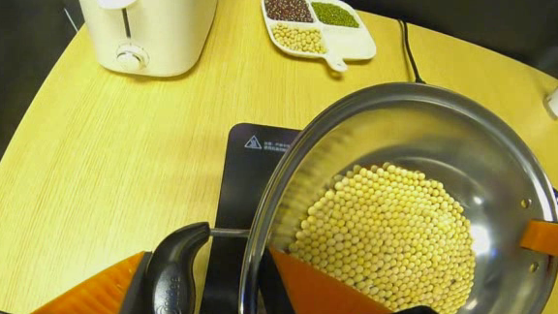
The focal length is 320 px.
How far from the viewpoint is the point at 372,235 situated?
0.207 metres

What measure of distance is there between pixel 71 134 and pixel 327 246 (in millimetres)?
249

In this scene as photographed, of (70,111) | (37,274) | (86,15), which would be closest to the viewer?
(37,274)

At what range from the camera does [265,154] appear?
9.20 inches

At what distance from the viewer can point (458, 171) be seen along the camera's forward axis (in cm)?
23.4

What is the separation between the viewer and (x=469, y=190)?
23.4 centimetres

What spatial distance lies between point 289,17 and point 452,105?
282 millimetres

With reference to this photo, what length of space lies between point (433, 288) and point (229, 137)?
0.212 metres

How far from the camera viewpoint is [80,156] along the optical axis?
9.31 inches

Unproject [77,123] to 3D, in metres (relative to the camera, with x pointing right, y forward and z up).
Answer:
(-0.193, 0.251, 0.033)

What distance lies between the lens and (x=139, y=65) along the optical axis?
27.2 centimetres

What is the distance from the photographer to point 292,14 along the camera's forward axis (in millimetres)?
394

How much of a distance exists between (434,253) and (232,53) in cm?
31.8

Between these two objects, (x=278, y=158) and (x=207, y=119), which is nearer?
(x=278, y=158)

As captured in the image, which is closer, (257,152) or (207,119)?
(257,152)

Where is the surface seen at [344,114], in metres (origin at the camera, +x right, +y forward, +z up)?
(0.038, 0.171, 0.026)

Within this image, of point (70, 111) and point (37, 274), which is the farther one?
point (70, 111)

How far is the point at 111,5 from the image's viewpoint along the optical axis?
0.654 feet

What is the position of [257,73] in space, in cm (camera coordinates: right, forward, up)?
(-2.3, 33.8, 10.7)

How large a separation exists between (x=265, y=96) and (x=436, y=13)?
370 millimetres

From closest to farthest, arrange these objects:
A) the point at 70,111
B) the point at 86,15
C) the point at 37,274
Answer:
the point at 37,274, the point at 86,15, the point at 70,111

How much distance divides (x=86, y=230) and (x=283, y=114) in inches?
8.79

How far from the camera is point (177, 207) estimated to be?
0.239 metres
